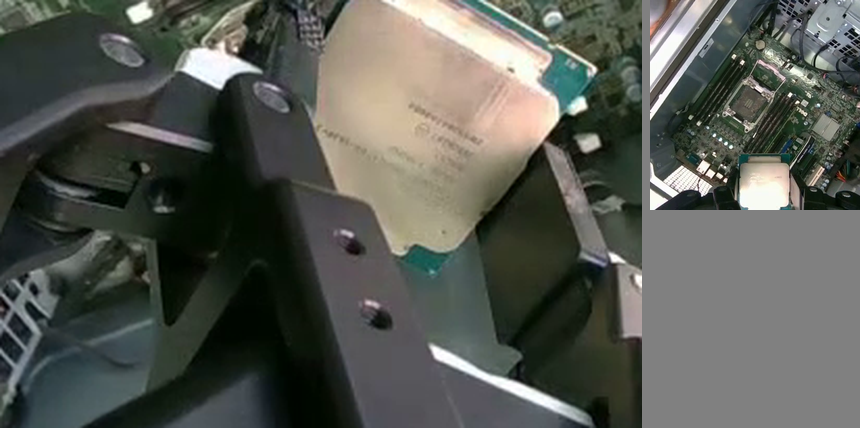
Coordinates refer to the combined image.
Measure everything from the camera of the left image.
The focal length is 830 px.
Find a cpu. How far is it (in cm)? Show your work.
Location: (432, 107)
Edge pixels: (321, 54), (519, 173)
Size in the image = √((519 - 321)² + (173 - 54)²) = 231 px
Real size ≈ 4.3 cm
Distance from the camera = focal length × real size / size in the image = 830 × 4.3 / 231 = 15.5 cm
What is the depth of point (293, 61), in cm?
13.2
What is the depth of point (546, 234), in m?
0.142
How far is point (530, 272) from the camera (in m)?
0.141
